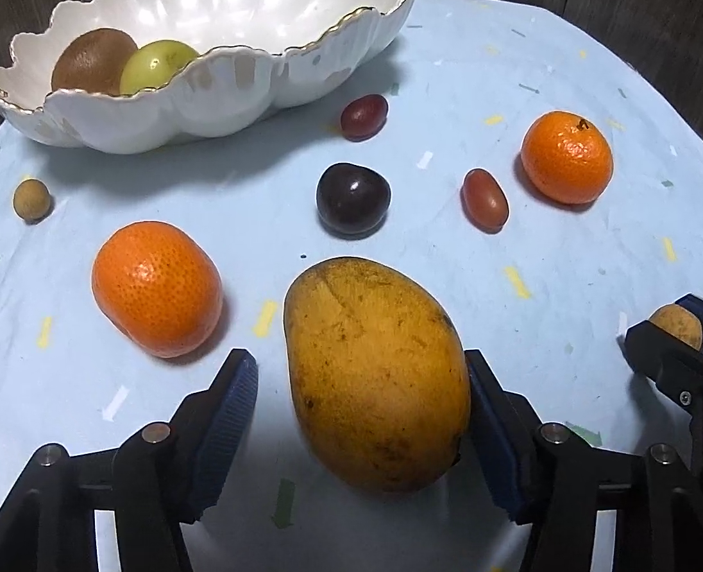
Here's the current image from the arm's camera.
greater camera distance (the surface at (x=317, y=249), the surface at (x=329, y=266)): surface at (x=317, y=249)
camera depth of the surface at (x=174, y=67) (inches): 6.1
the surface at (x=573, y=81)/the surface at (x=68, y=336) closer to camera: surface at (x=68, y=336)
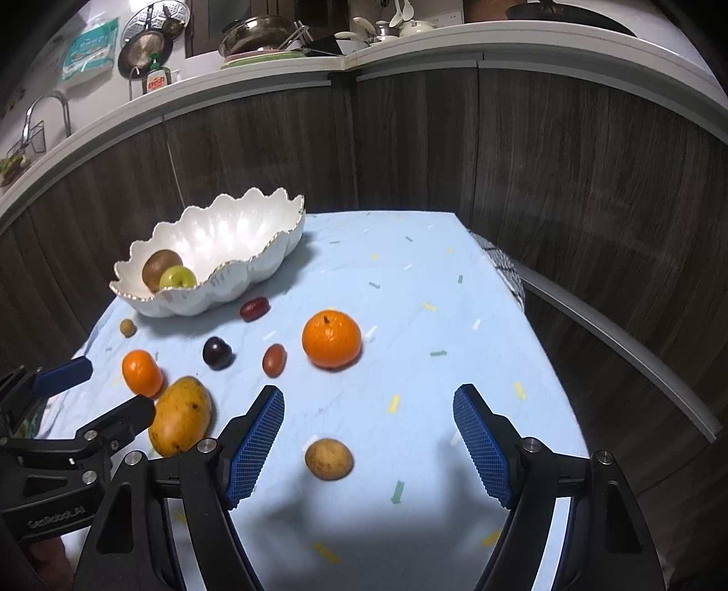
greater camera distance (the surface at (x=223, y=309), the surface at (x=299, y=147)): surface at (x=299, y=147)
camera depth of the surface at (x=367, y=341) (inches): 9.4
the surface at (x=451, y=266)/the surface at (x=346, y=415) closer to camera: surface at (x=346, y=415)
